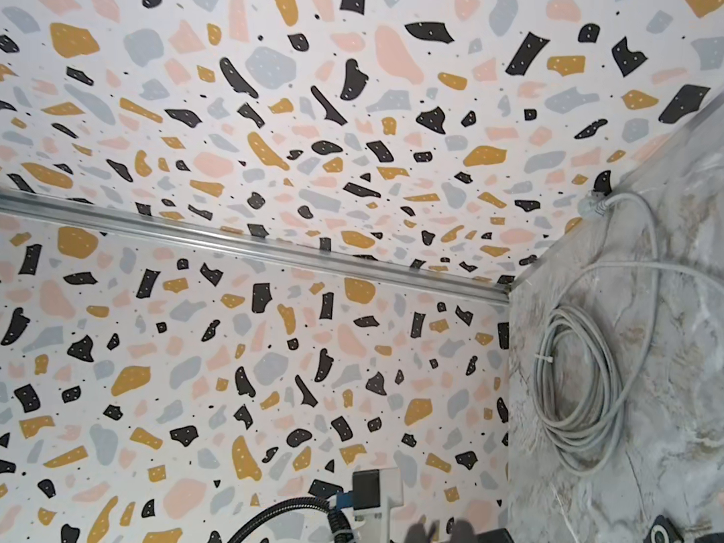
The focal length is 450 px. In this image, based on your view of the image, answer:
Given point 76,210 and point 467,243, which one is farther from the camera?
point 76,210

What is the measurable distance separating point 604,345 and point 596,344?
18 mm

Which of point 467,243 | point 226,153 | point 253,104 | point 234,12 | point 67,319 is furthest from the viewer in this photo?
point 67,319

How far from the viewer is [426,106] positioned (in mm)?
554

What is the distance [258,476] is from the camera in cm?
80.4

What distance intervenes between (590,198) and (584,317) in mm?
168

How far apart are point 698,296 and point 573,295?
0.775 feet

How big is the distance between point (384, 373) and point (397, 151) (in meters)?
0.423

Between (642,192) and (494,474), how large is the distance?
0.562 meters

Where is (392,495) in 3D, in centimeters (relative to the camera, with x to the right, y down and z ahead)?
(2.8, 18.1, 38.3)

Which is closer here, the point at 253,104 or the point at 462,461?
the point at 253,104

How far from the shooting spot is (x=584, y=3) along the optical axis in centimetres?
40.4

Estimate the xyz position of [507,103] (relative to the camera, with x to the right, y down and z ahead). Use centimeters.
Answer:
(17.5, -18.6, 52.1)

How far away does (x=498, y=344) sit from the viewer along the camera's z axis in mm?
918

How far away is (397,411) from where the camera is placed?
85.7 cm

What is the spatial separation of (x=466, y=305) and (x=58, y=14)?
741mm

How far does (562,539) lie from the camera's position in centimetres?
55.9

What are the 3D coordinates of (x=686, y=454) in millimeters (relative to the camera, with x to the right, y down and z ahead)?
(310, 164, 378)

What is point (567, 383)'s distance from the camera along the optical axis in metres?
0.610

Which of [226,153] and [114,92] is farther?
[226,153]

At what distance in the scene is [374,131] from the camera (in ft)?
1.996

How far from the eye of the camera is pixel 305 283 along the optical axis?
3.031 feet

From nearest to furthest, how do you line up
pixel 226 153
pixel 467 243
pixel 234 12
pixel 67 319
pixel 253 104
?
1. pixel 234 12
2. pixel 253 104
3. pixel 226 153
4. pixel 467 243
5. pixel 67 319
